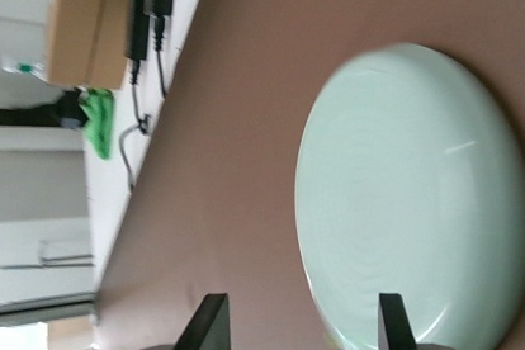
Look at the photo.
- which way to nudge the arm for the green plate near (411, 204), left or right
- Right.
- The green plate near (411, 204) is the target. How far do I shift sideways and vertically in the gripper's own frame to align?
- Right: 0.049 metres and up: 0.021 metres.
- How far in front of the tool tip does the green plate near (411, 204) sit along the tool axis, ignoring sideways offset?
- Approximately 0.075 metres.
